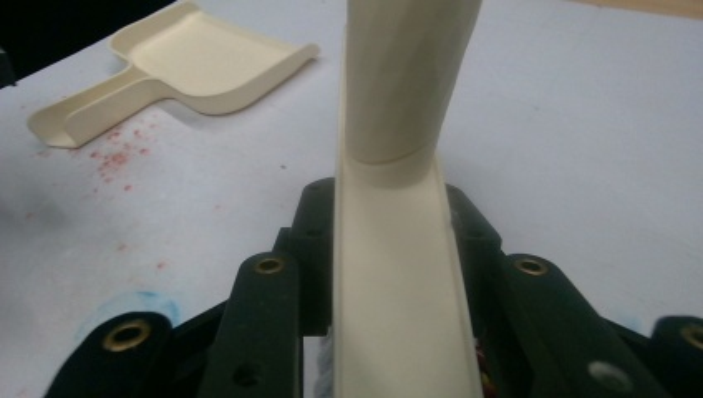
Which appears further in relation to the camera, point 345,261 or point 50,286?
point 50,286

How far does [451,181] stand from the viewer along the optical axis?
19.5 centimetres

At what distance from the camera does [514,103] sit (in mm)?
229

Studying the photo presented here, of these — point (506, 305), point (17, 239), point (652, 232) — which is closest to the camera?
point (506, 305)

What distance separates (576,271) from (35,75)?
43.5 cm

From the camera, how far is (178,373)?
0.061 m

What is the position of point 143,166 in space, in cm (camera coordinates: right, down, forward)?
(-13.3, -2.1, 23.0)

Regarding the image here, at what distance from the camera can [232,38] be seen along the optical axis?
0.324m

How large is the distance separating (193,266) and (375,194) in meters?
0.127

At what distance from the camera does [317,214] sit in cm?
8.9

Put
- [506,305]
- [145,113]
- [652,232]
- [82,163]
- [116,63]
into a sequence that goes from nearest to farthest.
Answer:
[506,305] < [652,232] < [82,163] < [145,113] < [116,63]

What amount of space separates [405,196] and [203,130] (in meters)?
0.199

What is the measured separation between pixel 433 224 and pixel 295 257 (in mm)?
33

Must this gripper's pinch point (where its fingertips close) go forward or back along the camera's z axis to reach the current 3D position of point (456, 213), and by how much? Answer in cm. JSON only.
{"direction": "back", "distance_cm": 2.3}

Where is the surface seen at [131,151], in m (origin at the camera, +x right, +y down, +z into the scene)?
(-0.147, -0.032, 0.241)

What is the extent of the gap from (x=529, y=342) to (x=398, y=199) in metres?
0.044

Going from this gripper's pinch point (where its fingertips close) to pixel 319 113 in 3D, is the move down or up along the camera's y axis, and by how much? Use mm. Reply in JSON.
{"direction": "up", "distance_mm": 64}

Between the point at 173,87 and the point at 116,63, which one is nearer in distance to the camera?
the point at 173,87

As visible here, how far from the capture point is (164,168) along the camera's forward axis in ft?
0.744

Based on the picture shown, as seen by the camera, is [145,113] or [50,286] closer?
[50,286]

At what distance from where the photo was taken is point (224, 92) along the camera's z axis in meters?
0.237

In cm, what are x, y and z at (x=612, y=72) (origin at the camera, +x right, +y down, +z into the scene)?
(17.5, -8.5, 23.9)

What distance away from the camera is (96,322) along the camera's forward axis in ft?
0.542

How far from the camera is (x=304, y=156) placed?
0.220 metres

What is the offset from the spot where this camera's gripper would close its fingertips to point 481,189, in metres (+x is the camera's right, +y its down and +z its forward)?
(0.060, -0.011, 0.077)

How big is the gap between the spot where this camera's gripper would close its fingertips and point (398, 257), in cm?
3.3

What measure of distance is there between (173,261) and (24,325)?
0.232 ft
